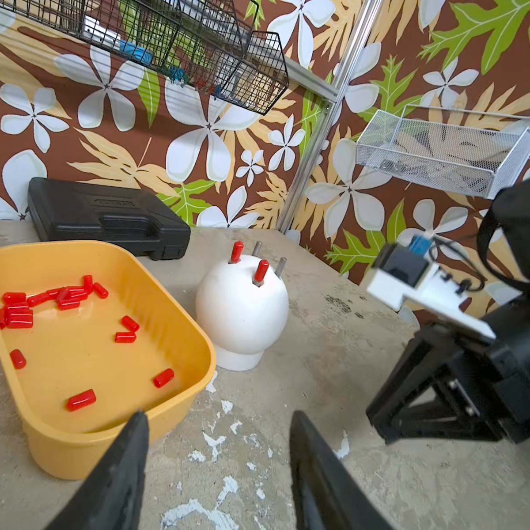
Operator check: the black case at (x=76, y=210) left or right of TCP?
Left
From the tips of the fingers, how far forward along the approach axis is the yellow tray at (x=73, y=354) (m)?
0.173 meters
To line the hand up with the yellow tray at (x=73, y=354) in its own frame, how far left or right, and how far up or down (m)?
Left 0.155 meters, down 0.134 meters
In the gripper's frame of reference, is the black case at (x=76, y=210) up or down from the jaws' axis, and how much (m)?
Down 0.052 meters
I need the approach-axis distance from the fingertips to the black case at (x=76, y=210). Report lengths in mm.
369 millimeters
